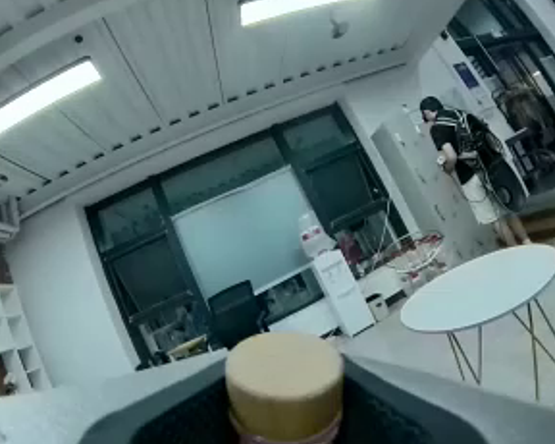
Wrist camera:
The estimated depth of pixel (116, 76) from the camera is 2.145 m.
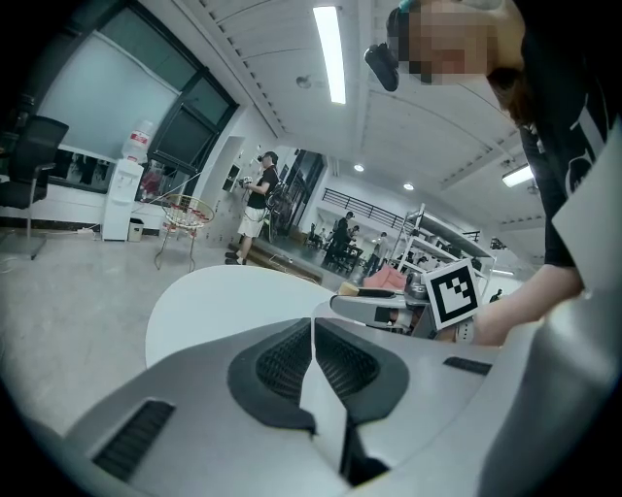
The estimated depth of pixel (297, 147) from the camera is 3.018 m.
